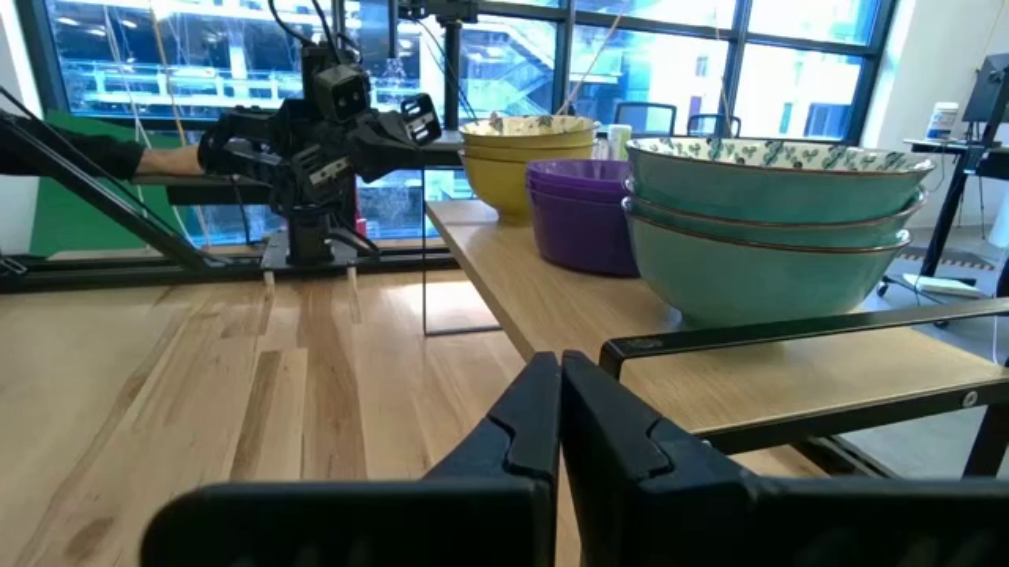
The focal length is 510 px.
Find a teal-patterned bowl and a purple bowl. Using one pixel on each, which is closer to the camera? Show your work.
Teal-patterned bowl: at (730, 178), depth: about 19.1 cm
Purple bowl: at (579, 227), depth: about 31.8 cm
Comparison: 19.1 < 31.8
Closer: teal-patterned bowl
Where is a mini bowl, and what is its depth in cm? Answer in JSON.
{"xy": [871, 233], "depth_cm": 18.8}
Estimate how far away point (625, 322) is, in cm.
25.7
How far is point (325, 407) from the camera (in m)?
0.425
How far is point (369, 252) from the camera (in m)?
0.759
